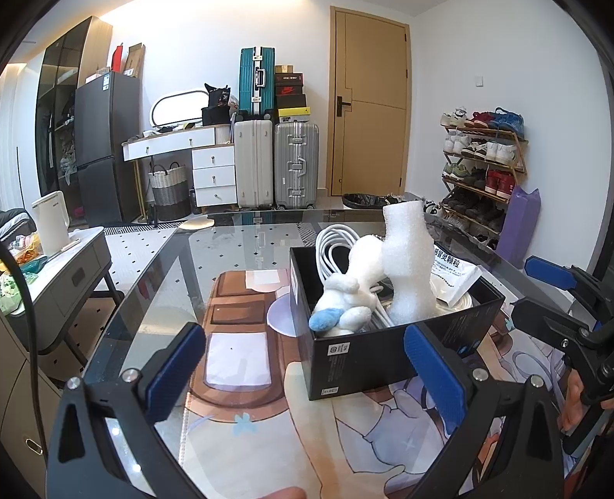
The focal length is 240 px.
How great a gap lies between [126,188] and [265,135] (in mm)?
1332

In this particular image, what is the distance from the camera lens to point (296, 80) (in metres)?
1.632

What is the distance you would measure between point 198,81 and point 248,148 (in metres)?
0.980

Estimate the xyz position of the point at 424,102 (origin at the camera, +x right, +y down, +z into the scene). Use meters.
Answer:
(1.221, -1.539, 1.913)

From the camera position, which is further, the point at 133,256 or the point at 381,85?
the point at 381,85

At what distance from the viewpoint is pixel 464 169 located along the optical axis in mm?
1451

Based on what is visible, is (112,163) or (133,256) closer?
(133,256)

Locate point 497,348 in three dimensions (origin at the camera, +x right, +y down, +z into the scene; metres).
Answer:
(0.216, 0.110, 0.186)

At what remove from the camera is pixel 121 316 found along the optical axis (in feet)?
0.728

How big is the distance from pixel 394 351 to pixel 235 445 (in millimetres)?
130

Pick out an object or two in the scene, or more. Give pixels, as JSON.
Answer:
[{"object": "white cable", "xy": [333, 245]}]

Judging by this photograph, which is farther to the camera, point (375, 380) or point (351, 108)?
point (351, 108)

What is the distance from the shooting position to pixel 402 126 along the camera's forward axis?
2.240 meters

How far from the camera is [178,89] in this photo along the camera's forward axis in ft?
5.354

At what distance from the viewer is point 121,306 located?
0.238m

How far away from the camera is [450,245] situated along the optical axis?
0.446 metres

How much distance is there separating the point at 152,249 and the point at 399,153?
255.2 cm

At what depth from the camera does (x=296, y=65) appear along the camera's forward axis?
5.842ft
